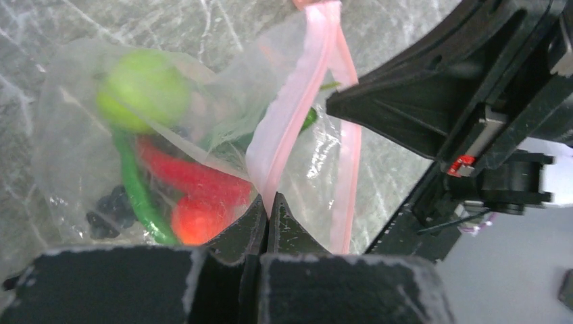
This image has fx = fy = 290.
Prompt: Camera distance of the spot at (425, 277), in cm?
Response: From the viewpoint of this photo, the spot at (425, 277) is 3.2 cm away.

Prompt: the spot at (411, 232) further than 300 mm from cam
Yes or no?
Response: Yes.

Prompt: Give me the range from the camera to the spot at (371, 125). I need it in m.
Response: From where the picture was taken, the spot at (371, 125) is about 0.194 m away.

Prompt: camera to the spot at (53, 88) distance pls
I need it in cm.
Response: In camera coordinates, the spot at (53, 88) has a depth of 31.9 cm.

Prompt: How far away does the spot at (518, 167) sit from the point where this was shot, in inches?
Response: The camera is separated from the spot at (518, 167) by 14.9 in.

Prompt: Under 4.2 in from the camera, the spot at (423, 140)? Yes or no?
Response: No.

